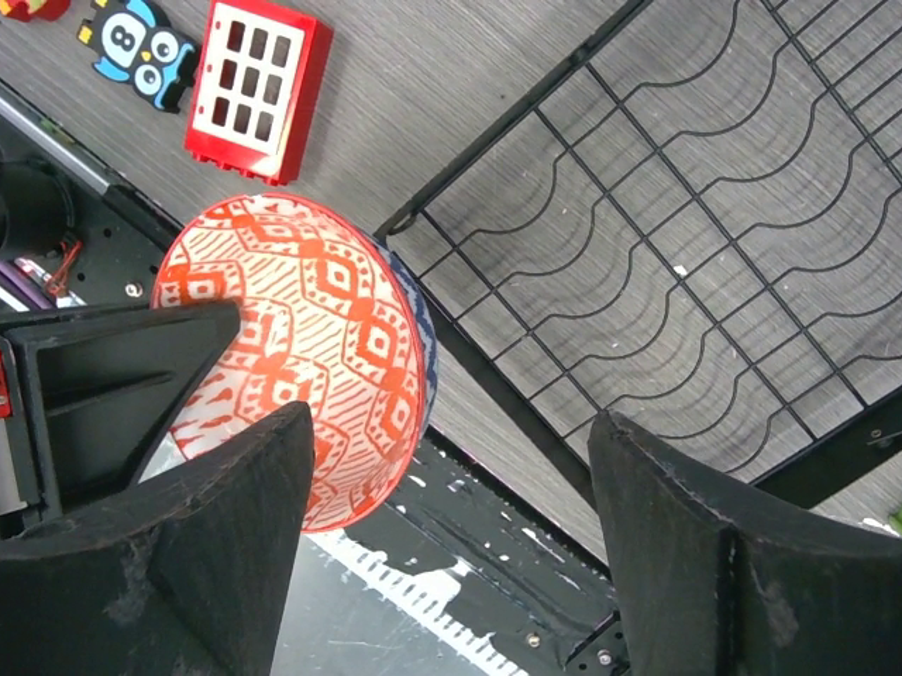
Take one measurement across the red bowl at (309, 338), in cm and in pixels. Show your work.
True size ≈ 11.3 cm
Opposite edges: (160, 273), (421, 435)
Size in the image = √((421 - 160)² + (435 - 273)²) = 307 px
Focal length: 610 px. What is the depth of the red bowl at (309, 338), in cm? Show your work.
Depth = focal length · true size / size in the image = 610 · 11.3 / 307 = 22.5 cm
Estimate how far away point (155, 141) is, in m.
0.41
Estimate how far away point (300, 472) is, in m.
0.14
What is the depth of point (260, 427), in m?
0.12
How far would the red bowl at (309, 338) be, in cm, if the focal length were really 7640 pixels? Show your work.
Depth = focal length · true size / size in the image = 7640 · 11.3 / 307 = 281.2 cm
